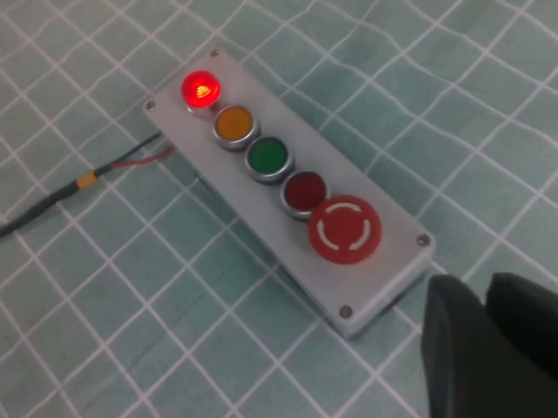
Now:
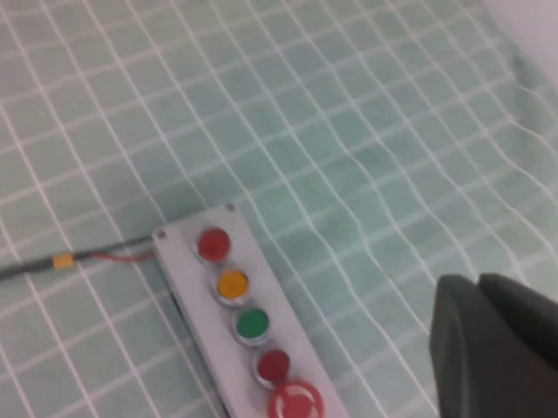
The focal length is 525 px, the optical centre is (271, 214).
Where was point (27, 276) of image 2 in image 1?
[59, 204]
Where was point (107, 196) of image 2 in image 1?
[113, 109]
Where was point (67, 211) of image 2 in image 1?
[80, 137]
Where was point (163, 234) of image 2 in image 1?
[152, 105]
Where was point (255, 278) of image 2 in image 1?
[264, 114]
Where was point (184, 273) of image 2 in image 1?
[186, 136]
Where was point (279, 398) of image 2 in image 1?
[320, 222]
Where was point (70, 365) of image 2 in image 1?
[120, 276]
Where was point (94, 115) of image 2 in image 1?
[82, 41]
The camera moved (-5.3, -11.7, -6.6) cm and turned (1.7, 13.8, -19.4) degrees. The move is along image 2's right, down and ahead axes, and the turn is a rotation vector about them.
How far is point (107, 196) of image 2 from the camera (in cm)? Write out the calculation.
Match in image 1: (113, 109)
Lens distortion: small
Without the rotation = (113, 109) rotated by (-1.7, -13.8, 19.4) degrees = (14, 42)
Shift in y = 42 − 196 = -154 px
Pixels from centre = 42 − 214 = -172 px
Depth = (focal length × move down − pixels from centre × move ahead) ÷ shift = (525 × (-11.7) − (-172) × (-6.6)) ÷ (-154) = (-6142.5 − 1135.2) ÷ (-154) = -7277.7 ÷ (-154) = 47.3 cm
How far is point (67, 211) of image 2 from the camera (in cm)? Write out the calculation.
Match in image 1: (80, 137)
Lens distortion: small
Without the rotation = (80, 137) rotated by (-1.7, -13.8, 19.4) degrees = (-35, 56)
Shift in y = 56 − 211 = -155 px
Pixels from centre = 56 − 214 = -158 px
Depth = (focal length × move down − pixels from centre × move ahead) ÷ shift = (525 × (-11.7) − (-158) × (-6.6)) ÷ (-155) = (-6142.5 − 1042.8) ÷ (-155) = -7185.3 ÷ (-155) = 46.4 cm
